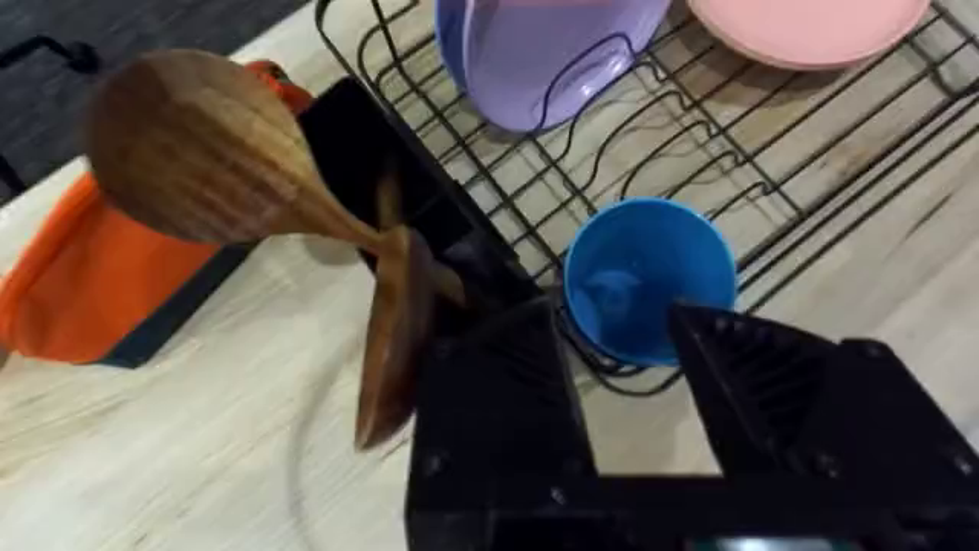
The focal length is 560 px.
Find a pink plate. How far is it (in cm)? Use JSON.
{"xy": [811, 29], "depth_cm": 39.9}
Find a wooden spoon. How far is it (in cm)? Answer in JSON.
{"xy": [216, 153], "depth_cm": 21.8}
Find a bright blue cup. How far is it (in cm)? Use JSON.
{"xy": [650, 276], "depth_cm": 32.6}
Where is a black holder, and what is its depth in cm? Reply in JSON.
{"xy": [400, 170], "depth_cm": 31.1}
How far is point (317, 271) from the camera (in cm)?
39.6
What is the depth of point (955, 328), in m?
0.38
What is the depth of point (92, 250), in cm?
32.3
